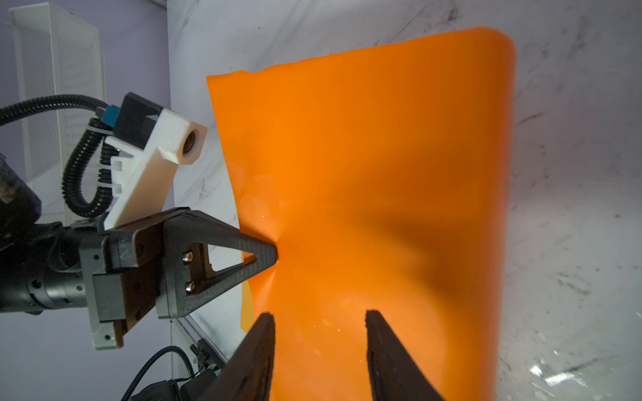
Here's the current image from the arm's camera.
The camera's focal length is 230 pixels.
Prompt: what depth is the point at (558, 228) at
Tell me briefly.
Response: It's about 0.133 meters away.

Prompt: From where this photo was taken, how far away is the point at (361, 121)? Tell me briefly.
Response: It's about 0.134 meters away.

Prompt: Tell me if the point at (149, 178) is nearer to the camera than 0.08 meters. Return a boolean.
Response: False

